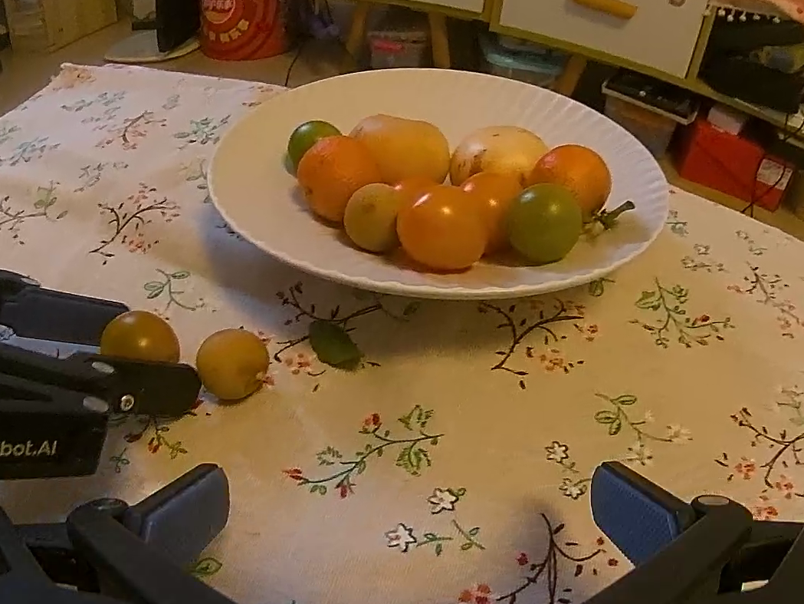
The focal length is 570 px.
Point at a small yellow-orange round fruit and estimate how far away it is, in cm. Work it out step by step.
Pixel: (336, 166)
Opposite edges: (307, 204), (363, 146)
Size in pixels = sqrt((363 - 307)^2 + (204 - 146)^2) = 81 px
True size: about 3.4 cm
Depth = focal length * true size / size in pixels = 570 * 3.4 / 81 = 23.9 cm
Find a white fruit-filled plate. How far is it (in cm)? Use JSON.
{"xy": [254, 189], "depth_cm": 23.7}
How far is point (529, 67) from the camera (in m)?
1.00
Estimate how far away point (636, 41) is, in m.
0.86
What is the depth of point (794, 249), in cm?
30.1
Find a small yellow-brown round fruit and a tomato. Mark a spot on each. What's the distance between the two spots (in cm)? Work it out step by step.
Small yellow-brown round fruit: pixel (233, 359), depth: about 18.9 cm
Tomato: pixel (544, 217), depth: about 20.2 cm
Offset across the image: about 12.1 cm
Depth offset = 20.2 - 18.9 = 1.3 cm
Total distance = sqrt(offset across the image^2 + depth offset^2) = sqrt(12.1^2 + 1.3^2) = 12.2 cm
